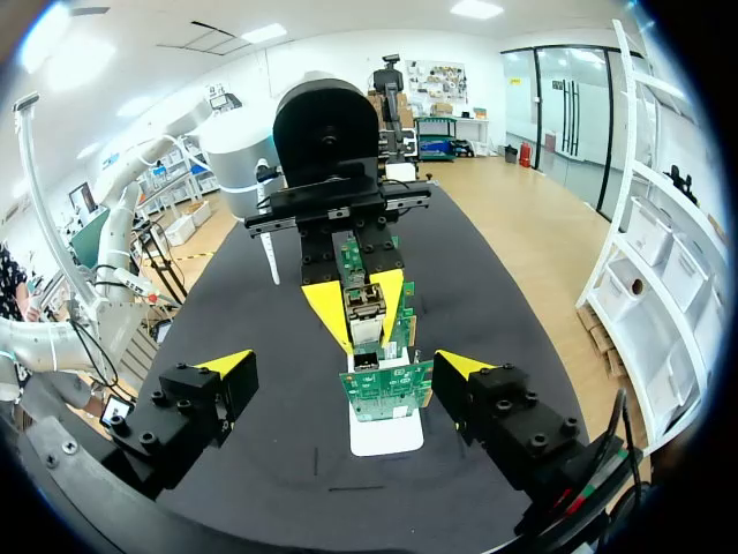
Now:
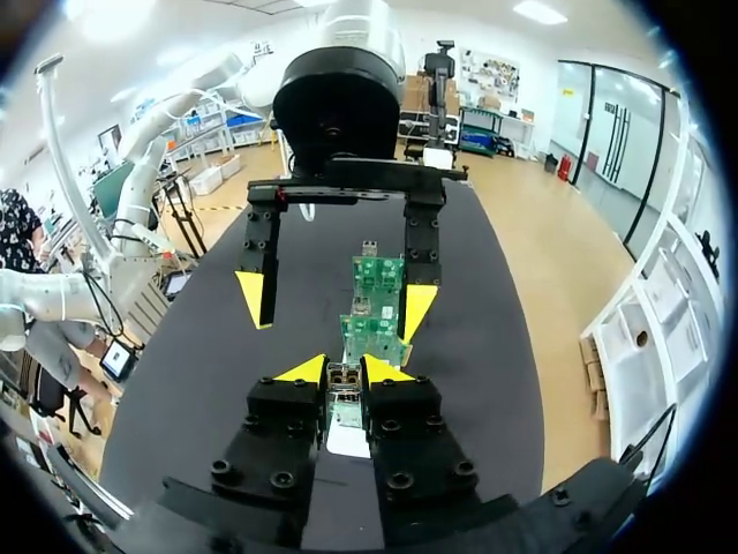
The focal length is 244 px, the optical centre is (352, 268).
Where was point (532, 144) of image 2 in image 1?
[489, 140]
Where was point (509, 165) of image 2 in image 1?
[470, 165]
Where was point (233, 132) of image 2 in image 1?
[199, 179]
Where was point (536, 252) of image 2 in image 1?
[514, 240]
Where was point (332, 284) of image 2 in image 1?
hidden
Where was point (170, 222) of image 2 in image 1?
[150, 273]
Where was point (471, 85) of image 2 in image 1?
[421, 96]
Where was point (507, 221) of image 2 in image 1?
[480, 217]
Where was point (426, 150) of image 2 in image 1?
[388, 167]
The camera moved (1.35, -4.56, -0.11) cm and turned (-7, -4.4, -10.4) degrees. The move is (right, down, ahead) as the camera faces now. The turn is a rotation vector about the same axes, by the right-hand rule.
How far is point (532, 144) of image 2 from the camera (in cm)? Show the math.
In image 1: (489, 140)
Lens distortion: too large to triangulate
Depth ≈ 304.1 cm
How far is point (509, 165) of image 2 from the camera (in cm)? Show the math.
In image 1: (470, 165)
Lens distortion: too large to triangulate
Depth ≈ 277.5 cm
